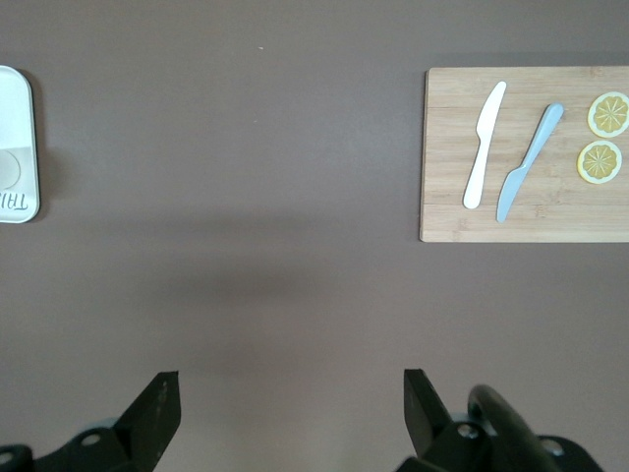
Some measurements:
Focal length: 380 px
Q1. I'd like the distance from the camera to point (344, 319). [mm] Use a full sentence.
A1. Point (344, 319) sits 582mm from the camera.

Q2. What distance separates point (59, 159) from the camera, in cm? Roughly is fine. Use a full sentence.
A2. Looking through the camera, point (59, 159) is about 55cm away.

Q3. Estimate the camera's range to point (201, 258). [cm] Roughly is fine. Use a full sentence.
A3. From the viewpoint of this photo, point (201, 258) is 57cm away.

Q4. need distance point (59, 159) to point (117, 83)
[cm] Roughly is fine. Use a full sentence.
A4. The vector from point (59, 159) to point (117, 83) has a length of 14cm.

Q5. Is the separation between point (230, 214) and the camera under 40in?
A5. yes

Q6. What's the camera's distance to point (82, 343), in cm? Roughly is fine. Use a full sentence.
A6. The distance from the camera to point (82, 343) is 60cm.

